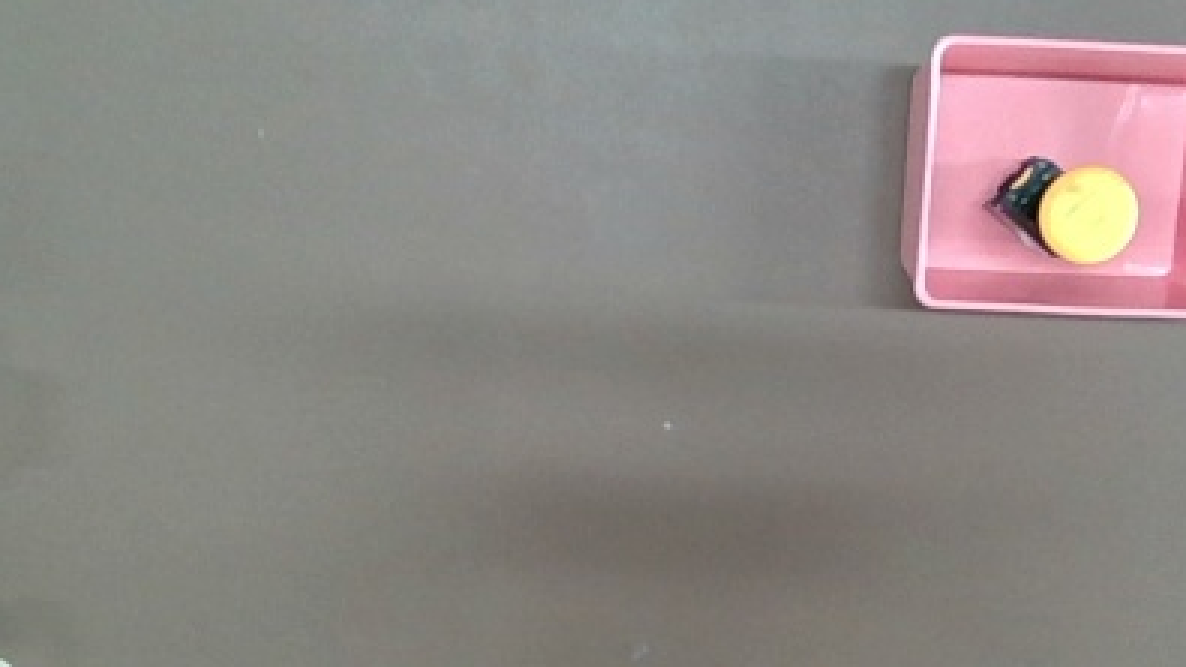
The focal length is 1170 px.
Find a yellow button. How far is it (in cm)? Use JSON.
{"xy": [1091, 211], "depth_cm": 45.7}
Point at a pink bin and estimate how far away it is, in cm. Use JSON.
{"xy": [1184, 121], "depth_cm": 53.1}
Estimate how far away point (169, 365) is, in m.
0.54
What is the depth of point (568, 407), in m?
0.55
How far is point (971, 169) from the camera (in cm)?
53.3
